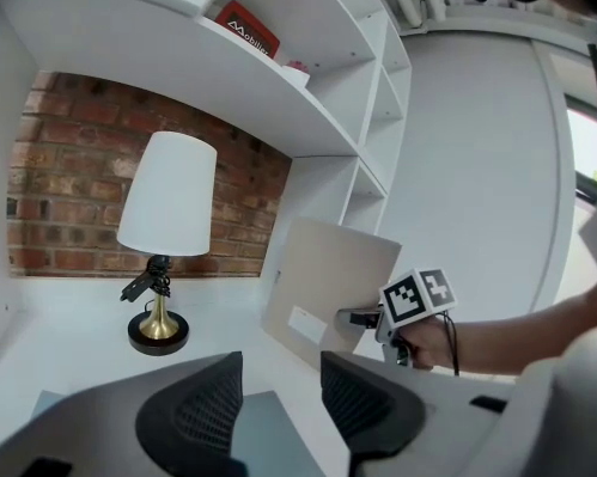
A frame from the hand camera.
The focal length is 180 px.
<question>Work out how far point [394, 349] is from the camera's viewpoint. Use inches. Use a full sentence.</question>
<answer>The distance between the lens and point [394, 349] is 9.1 in.</answer>
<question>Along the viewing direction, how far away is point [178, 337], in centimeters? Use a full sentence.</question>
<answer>Point [178, 337] has a depth from the camera of 28.4 cm.</answer>
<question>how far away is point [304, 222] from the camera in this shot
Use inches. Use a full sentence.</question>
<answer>The distance from the camera to point [304, 222] is 16.8 in.</answer>
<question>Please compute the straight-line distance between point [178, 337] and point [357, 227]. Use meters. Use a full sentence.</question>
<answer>The distance separating point [178, 337] and point [357, 227] is roughly 0.669 m.</answer>
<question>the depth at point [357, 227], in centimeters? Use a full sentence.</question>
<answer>In camera coordinates, point [357, 227] has a depth of 69.7 cm.</answer>
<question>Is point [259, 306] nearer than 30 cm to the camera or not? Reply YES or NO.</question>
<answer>NO.</answer>
